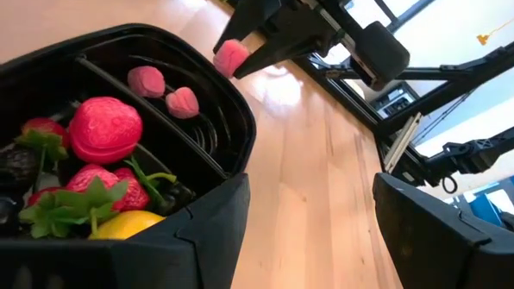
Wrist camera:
Q: Quick one: lateral offset from the jaws to the pink fruit at (106, 125) (meters)? Positive means right.
A: -0.122
Q: For the next grasp on the yellow toy lemon, shift left or shift right?
A: left
Q: Looking at this photo, what's the depth of the yellow toy lemon (meters)?
A: 0.160
Q: What about the strawberry at (134, 199), within 0.2 meters of the jaw tips?
A: Yes
